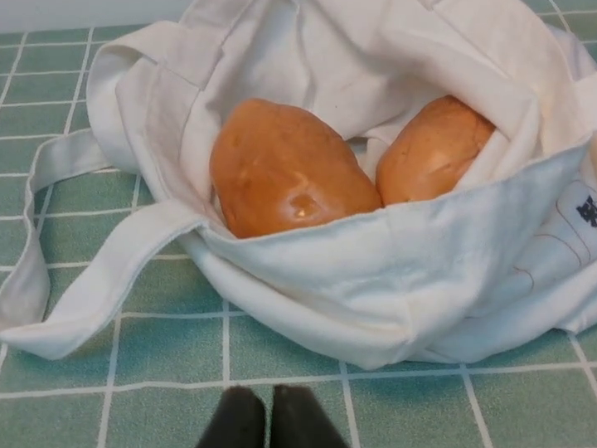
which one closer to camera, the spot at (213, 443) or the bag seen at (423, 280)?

The nearer one is the spot at (213, 443).

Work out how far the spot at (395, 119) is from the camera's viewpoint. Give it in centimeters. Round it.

Around 39 centimeters.

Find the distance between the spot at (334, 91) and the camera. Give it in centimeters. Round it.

Around 40 centimeters.

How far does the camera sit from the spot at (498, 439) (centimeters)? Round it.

Roughly 27 centimeters from the viewpoint.

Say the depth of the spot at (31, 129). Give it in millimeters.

442 millimeters, roughly.

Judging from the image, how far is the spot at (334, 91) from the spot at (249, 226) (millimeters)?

Looks like 121 millimeters.

